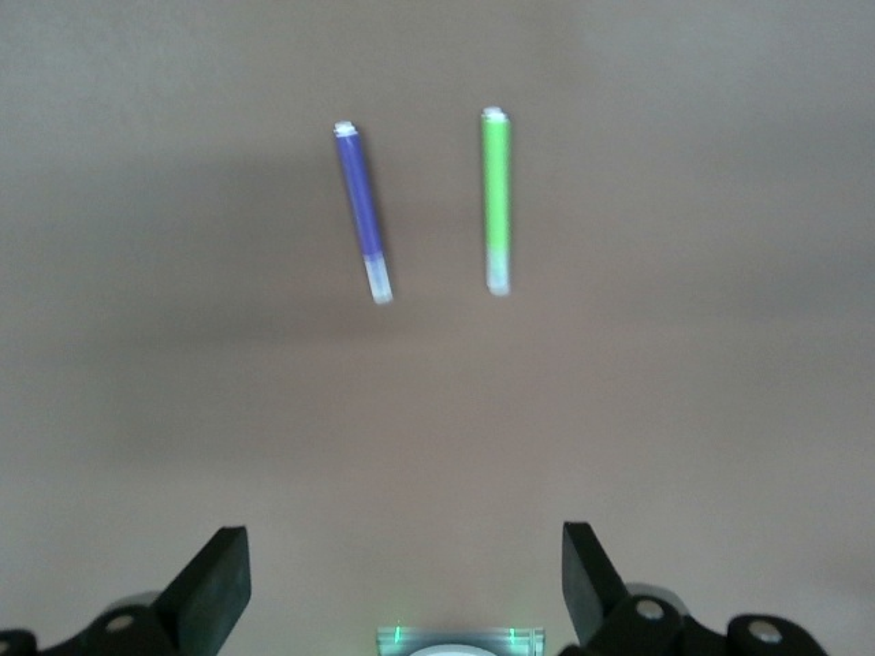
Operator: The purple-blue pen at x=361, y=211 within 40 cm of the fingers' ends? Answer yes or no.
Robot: yes
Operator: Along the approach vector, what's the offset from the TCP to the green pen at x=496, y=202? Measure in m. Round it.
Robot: roughly 0.24 m
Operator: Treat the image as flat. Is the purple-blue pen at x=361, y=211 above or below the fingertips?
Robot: above
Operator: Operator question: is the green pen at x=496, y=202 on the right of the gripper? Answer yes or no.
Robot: yes
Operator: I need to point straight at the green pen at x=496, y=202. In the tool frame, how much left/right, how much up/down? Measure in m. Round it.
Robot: right 0.05 m; up 0.14 m
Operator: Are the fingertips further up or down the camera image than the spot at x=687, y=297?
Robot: down
